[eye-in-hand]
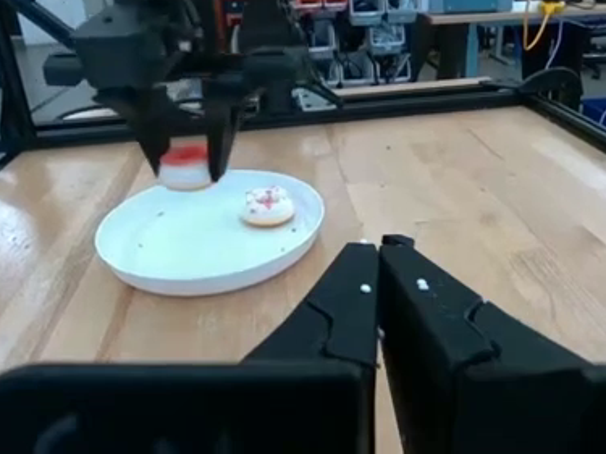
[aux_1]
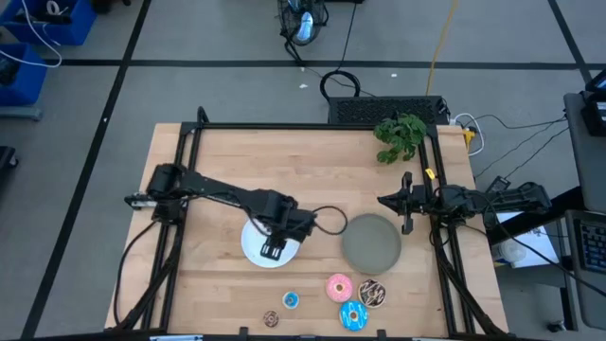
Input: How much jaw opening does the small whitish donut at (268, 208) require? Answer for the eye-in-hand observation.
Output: About 4.4cm.
